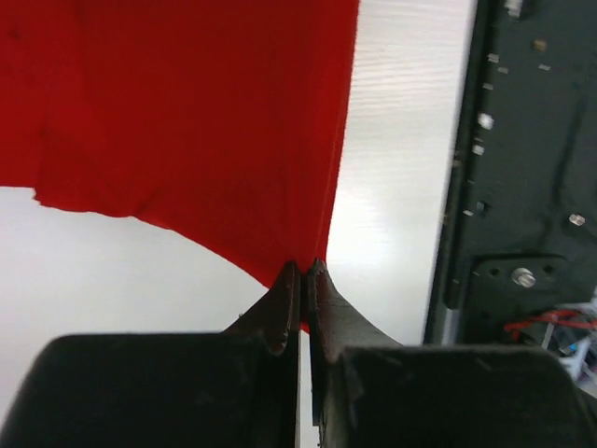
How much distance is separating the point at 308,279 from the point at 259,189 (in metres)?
0.118

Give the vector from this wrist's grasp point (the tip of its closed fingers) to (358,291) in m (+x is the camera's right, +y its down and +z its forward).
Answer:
(0.041, 0.031, 0.126)

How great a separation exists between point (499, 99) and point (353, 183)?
0.336 feet

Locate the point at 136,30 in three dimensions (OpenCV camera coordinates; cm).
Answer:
(-8.8, -10.2, 19.0)

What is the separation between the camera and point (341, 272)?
10.51 inches

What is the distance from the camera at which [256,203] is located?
231mm

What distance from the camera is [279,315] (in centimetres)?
8.9

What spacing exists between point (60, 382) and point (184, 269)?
23.7cm

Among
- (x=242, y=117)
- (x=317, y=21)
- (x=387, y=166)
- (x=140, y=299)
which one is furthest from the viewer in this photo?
(x=140, y=299)

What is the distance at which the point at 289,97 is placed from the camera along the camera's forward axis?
206 mm

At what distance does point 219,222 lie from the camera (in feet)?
0.772

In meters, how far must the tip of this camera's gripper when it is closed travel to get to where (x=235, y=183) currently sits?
0.099

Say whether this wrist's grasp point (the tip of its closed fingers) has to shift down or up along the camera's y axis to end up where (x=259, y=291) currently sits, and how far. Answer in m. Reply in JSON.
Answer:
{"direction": "down", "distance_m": 0.031}

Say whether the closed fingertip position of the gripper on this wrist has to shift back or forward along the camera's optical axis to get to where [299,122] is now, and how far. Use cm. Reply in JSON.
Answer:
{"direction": "forward", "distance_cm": 6.3}

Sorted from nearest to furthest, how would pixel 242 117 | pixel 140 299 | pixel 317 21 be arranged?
pixel 317 21 → pixel 242 117 → pixel 140 299

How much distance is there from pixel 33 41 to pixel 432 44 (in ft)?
0.714

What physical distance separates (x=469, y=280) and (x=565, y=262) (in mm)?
70

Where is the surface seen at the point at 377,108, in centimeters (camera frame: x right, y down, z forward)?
(4.5, -7.0, 22.0)

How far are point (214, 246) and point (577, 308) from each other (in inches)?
11.22

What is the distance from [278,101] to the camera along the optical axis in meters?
0.208

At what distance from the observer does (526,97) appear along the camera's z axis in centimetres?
22.1

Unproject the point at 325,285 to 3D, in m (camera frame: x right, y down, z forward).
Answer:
(0.007, 0.019, 0.114)

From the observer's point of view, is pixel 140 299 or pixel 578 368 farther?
pixel 578 368

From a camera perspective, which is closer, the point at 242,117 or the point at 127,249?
the point at 242,117

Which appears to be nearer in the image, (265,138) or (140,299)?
(265,138)

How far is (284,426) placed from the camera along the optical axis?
0.069 meters

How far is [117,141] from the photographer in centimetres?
21.4
